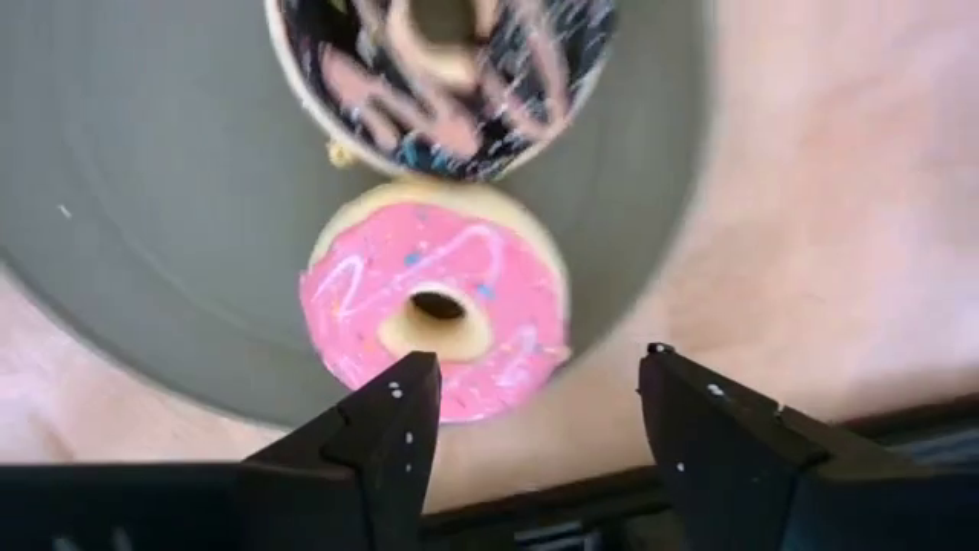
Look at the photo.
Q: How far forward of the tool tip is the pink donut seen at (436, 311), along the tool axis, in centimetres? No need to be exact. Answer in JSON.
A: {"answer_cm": 4}
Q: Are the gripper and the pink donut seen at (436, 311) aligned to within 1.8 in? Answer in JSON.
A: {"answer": true}
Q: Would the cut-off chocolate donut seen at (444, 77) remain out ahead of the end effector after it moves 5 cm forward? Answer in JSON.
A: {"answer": false}
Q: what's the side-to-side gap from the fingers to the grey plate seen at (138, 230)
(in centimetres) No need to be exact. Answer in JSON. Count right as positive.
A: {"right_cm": -12}
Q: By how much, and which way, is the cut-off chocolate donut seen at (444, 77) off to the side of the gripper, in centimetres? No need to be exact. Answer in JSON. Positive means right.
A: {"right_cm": -2}
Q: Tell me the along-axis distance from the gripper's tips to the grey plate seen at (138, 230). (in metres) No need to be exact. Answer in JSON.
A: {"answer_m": 0.05}
